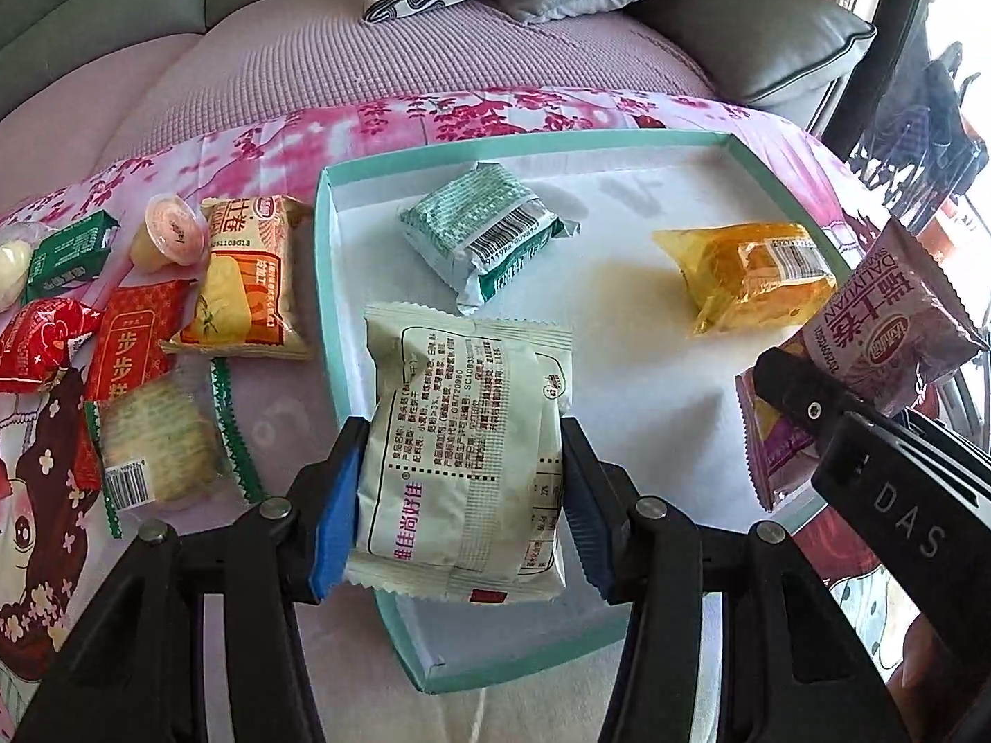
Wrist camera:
1. Filling the blank in 'the yellow packet located at (750, 275) is to the ___ of the white packet located at (461, 494)', which word makes it true, left or right?
right
2. Pulled directly away from the camera, would the yellow packet located at (750, 275) lead the way ahead of the white packet located at (461, 494)?
yes
3. Suppose a toss meant for the white packet located at (461, 494) hit the yellow packet located at (750, 275) instead. Did it go wide to the right or left of the target, as seen by the camera?
right
4. In 'the white packet located at (461, 494) is ___ the camera than the yellow packet located at (750, 275)', which phrase, farther from or closer to, would make the sentence wrong?
farther from
